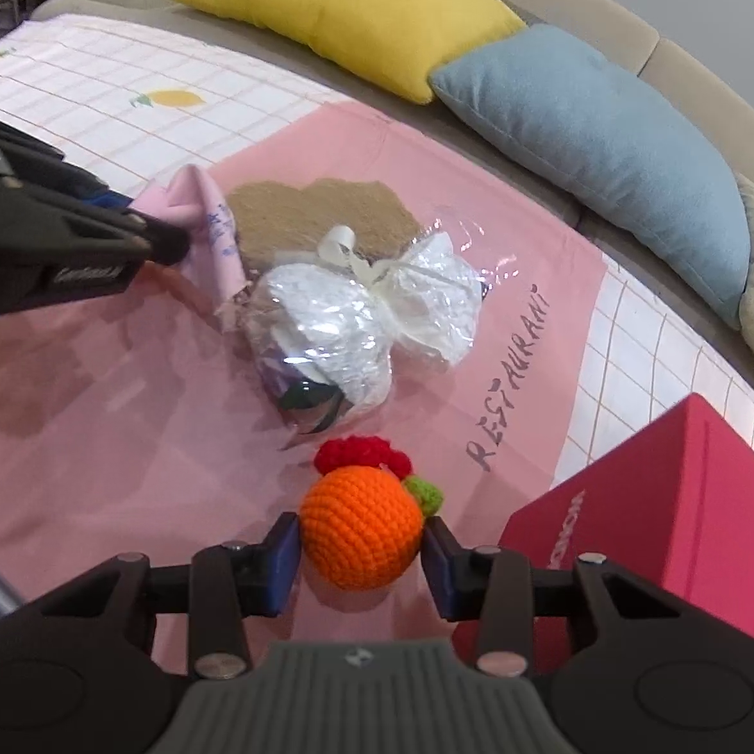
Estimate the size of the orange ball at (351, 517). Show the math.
Physical size ≈ 3.5 cm
Edge pixels: (319, 480), (400, 574)
Size in the image = √((400 - 319)² + (574 - 480)²) = 124 px
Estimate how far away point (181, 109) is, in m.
0.324
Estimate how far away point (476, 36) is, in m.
0.435
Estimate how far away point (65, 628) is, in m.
0.057
